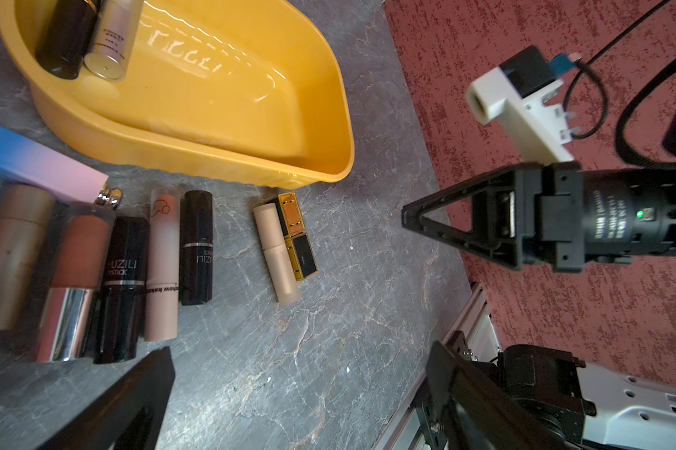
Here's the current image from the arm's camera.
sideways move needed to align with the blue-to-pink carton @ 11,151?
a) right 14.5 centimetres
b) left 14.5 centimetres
b
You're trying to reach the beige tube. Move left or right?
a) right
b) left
b
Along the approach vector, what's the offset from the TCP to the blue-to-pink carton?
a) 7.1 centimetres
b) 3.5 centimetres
a
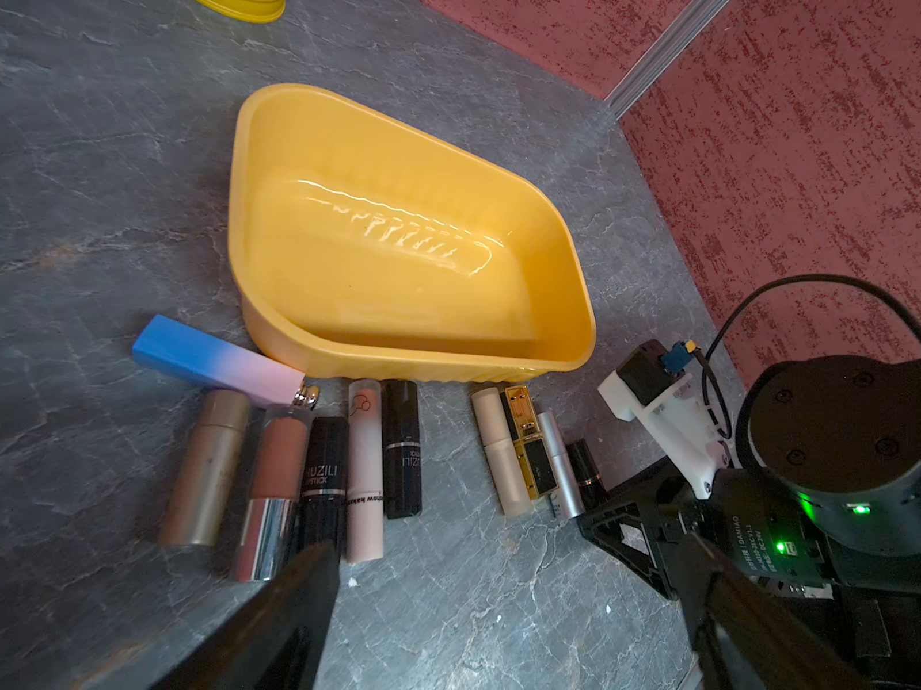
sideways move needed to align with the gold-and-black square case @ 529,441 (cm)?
Right 1.6 centimetres
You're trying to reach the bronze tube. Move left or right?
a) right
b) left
b
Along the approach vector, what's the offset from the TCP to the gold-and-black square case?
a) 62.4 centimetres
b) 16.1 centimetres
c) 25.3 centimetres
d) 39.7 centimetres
b
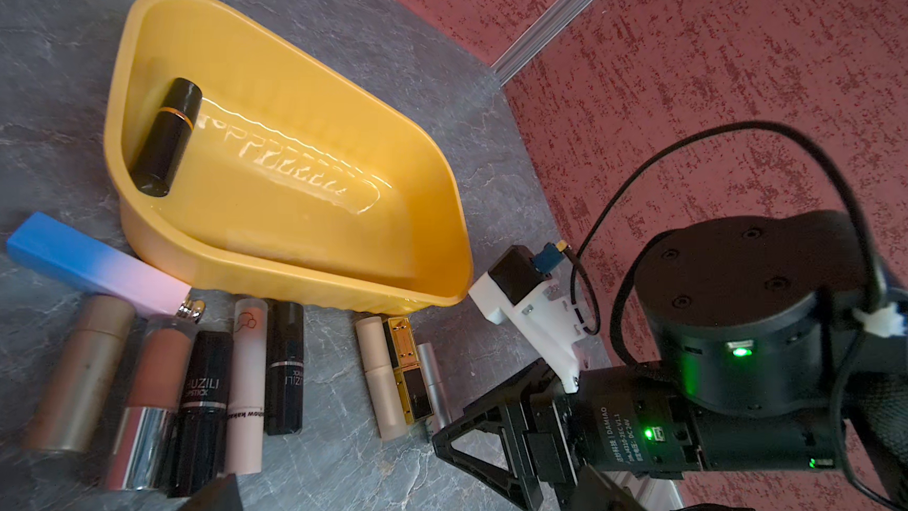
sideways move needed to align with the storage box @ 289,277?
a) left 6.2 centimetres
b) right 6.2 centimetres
a
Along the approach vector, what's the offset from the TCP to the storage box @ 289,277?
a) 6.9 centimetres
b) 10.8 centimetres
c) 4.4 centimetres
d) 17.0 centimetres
b
